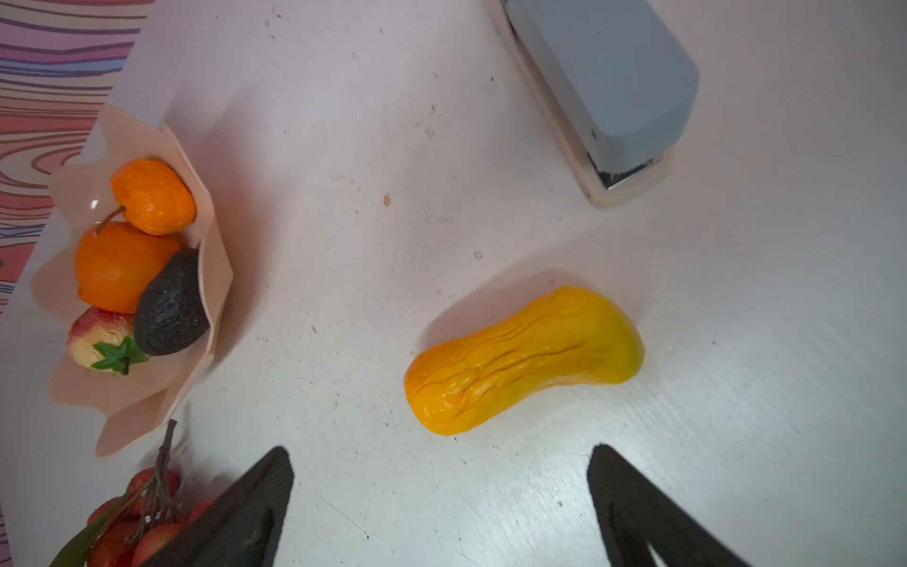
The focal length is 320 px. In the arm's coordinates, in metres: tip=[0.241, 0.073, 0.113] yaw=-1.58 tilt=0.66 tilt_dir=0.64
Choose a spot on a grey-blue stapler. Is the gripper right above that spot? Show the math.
Grey-blue stapler: pixel (603, 89)
Where the gripper would land: (489, 399)
Error right in the picture ≈ 0.050 m
Error up in the picture ≈ 0.115 m
Picture right, in the arm's axes = (cos(yaw), sin(yaw)) = (cos(-1.58), sin(-1.58)) = (-0.009, -1.000)
Picture up, in the arm's axes = (-sin(yaw), cos(yaw)) = (1.000, -0.009)
Move = error right × picture right + error up × picture up = 0.050 × (-0.009, -1.000) + 0.115 × (1.000, -0.009) = (0.115, -0.051) m
New position = tip + move = (0.241, 0.073) + (0.115, -0.051) = (0.356, 0.022) m
Distance to move = √(0.115² + (-0.051)²) = 0.126 m
Lined up (within 0.02 m)? 0.126 ≥ 0.02, so no
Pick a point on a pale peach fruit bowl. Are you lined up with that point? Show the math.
Pale peach fruit bowl: pixel (216, 274)
Where the gripper would land: (489, 399)
Error right in the picture ≈ -0.190 m
Error up in the picture ≈ 0.060 m
Picture right, in the arm's axes = (cos(yaw), sin(yaw)) = (cos(-1.58), sin(-1.58)) = (-0.009, -1.000)
Picture up, in the arm's axes = (-sin(yaw), cos(yaw)) = (1.000, -0.009)
Move = error right × picture right + error up × picture up = -0.190 × (-0.009, -1.000) + 0.060 × (1.000, -0.009) = (0.062, 0.189) m
New position = tip + move = (0.241, 0.073) + (0.062, 0.189) = (0.303, 0.262) m
Distance to move = √(0.062² + 0.189²) = 0.199 m
Lined up (within 0.02 m)? 0.199 ≥ 0.02, so no
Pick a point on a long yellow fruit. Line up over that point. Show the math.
Long yellow fruit: pixel (525, 358)
Where the gripper would land: (489, 399)
Error right in the picture ≈ 0.017 m
Error up in the picture ≈ 0.019 m
Picture right, in the arm's axes = (cos(yaw), sin(yaw)) = (cos(-1.58), sin(-1.58)) = (-0.009, -1.000)
Picture up, in the arm's axes = (-sin(yaw), cos(yaw)) = (1.000, -0.009)
Move = error right × picture right + error up × picture up = 0.017 × (-0.009, -1.000) + 0.019 × (1.000, -0.009) = (0.019, -0.017) m
New position = tip + move = (0.241, 0.073) + (0.019, -0.017) = (0.260, 0.056) m
Distance to move = √(0.019² + (-0.017)²) = 0.025 m
Lined up already (within 0.02 m)? 0.025 ≥ 0.02, so no
